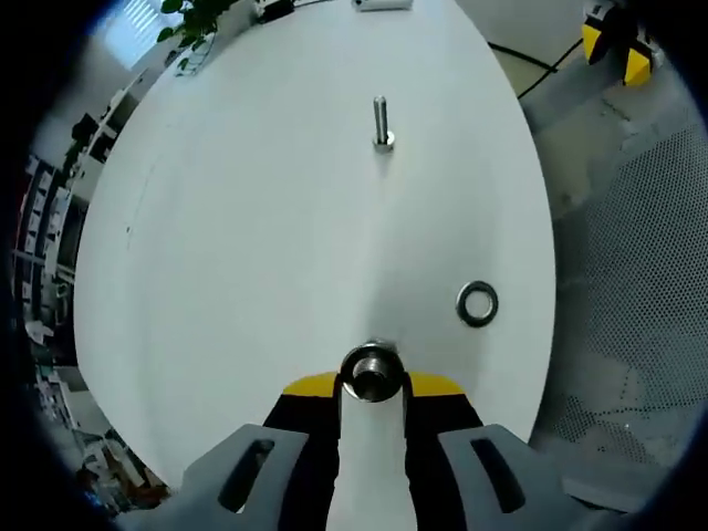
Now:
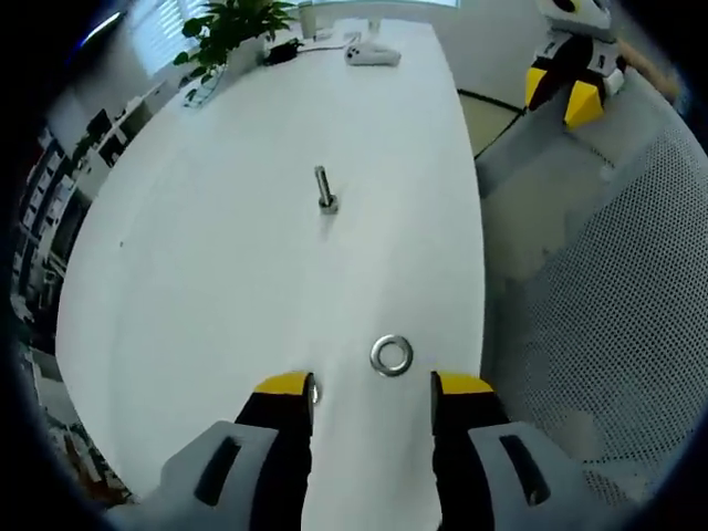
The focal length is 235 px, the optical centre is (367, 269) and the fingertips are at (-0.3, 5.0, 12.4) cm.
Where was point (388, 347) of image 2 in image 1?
[474, 294]
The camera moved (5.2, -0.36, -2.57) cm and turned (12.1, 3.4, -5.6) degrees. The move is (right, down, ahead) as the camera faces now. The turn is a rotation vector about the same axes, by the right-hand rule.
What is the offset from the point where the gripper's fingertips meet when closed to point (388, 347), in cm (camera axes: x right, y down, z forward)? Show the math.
In image 1: (474, 294)
Lens distortion: too large to triangulate
Depth ≈ 19.4 cm
Right of the camera ≈ 1.8 cm
Down from the camera ≈ 6.7 cm
Offset = (right, down, depth) - fingertips = (1.8, 6.7, 19.4) - (-0.3, 5.0, 12.4) = (2.1, 1.7, 7.0) cm
Between the fingers? no
